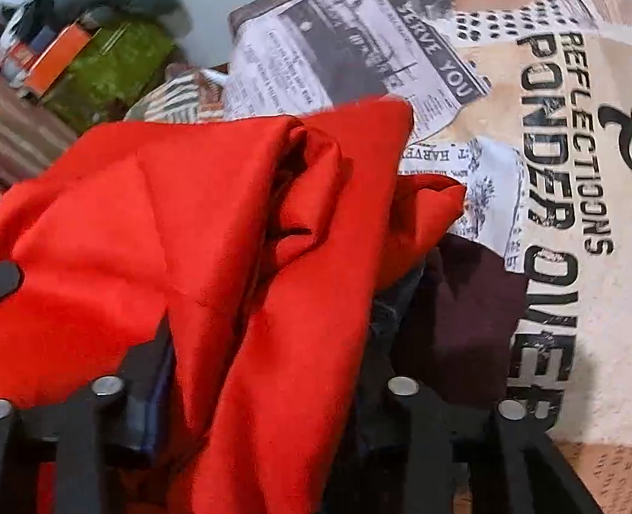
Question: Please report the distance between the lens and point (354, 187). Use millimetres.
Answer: ~110 mm

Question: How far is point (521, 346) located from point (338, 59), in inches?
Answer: ~11.6 in

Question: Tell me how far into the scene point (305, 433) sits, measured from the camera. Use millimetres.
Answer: ~76 mm

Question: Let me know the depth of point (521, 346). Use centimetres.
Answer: ~18.7 cm

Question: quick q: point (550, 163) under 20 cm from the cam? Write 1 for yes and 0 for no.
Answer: 0

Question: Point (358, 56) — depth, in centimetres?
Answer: ~32.5 cm

